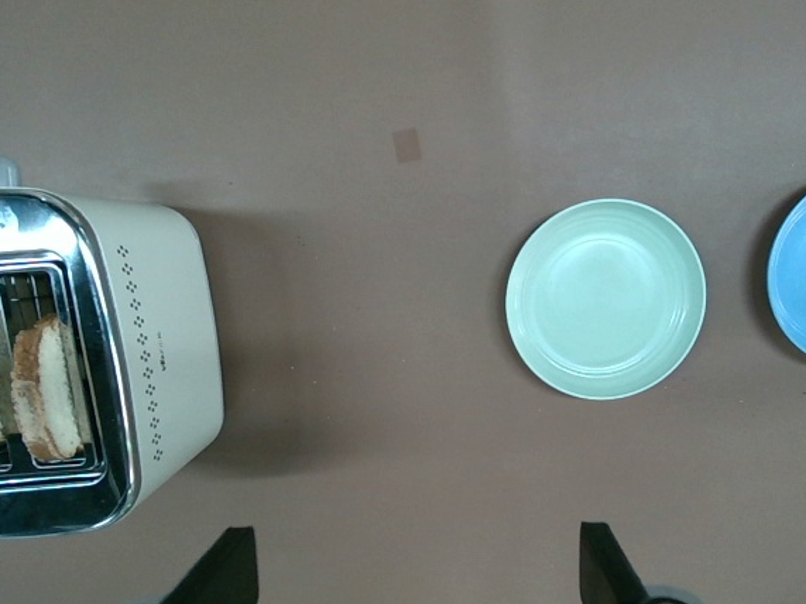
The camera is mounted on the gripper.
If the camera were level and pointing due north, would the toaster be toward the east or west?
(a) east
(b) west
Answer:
b
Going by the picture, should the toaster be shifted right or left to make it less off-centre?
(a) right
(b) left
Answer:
a
